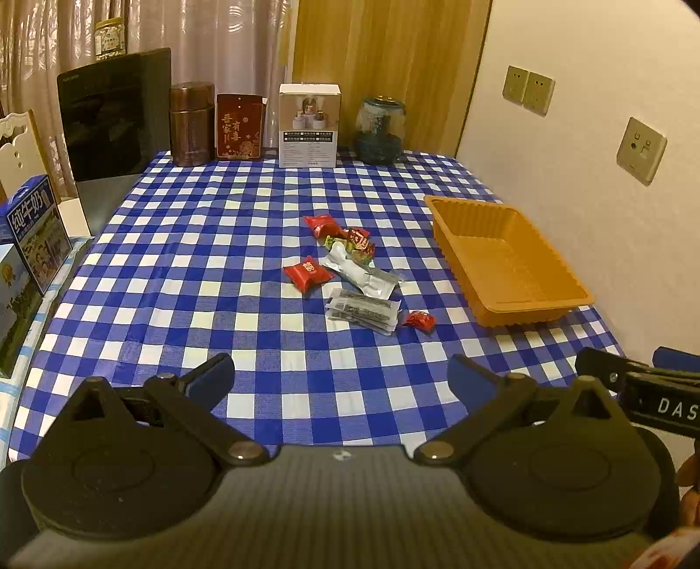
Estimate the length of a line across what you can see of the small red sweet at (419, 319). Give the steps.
True span ≈ 3.4 cm
Edge pixels: (408, 316), (434, 325)
Apparent span = √((434 − 408)² + (325 − 316)²) = 28 px
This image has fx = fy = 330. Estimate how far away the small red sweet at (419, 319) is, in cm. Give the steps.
Distance = focal length × true span / apparent span = 330 × 3.4 / 28 = 40.1 cm
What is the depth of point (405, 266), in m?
0.49
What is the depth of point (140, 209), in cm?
52.6
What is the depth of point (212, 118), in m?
0.65
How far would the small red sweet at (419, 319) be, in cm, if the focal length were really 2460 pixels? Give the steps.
Distance = focal length × true span / apparent span = 2460 × 3.4 / 28 = 298.7 cm
